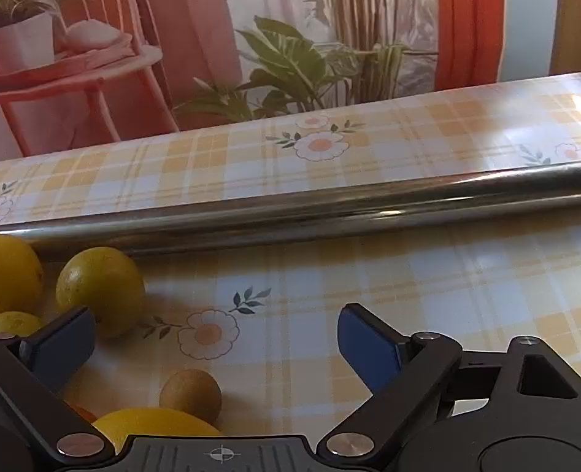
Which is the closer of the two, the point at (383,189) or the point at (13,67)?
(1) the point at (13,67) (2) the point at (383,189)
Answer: (2)
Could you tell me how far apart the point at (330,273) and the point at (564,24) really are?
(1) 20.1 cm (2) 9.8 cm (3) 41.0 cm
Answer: (3)
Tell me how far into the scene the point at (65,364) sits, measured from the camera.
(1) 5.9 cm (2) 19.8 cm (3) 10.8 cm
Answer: (3)
